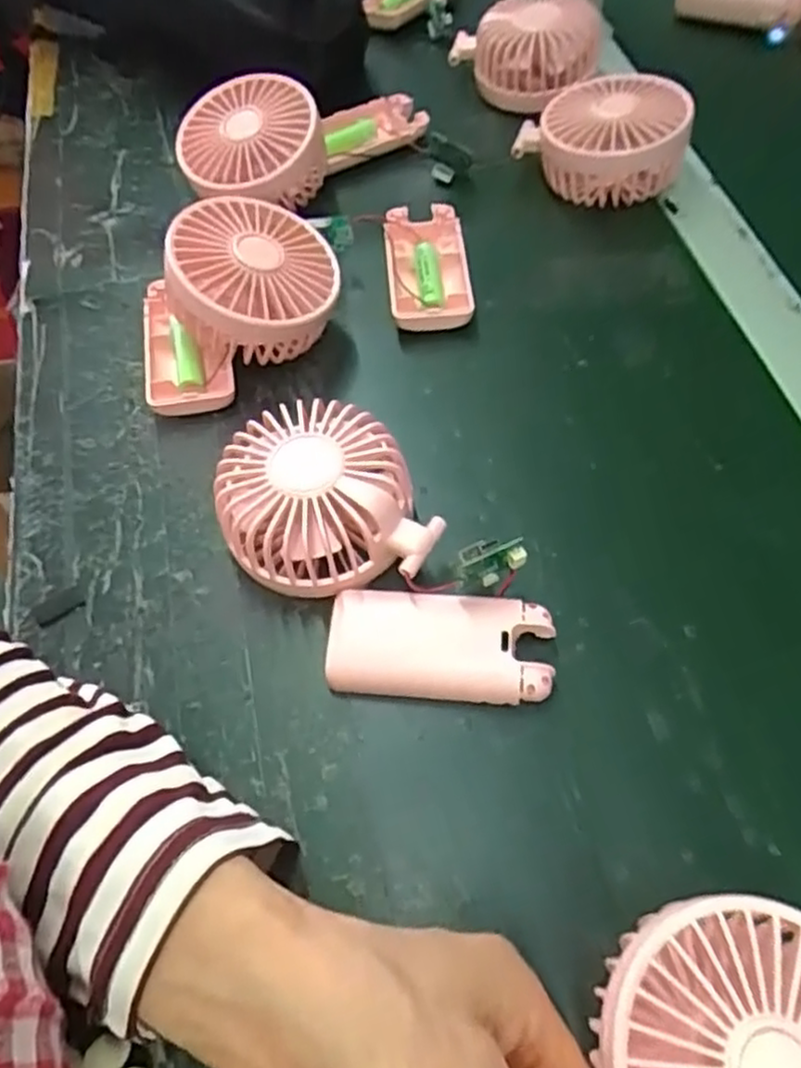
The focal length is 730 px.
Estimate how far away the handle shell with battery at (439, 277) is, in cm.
43.0
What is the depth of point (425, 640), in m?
0.302
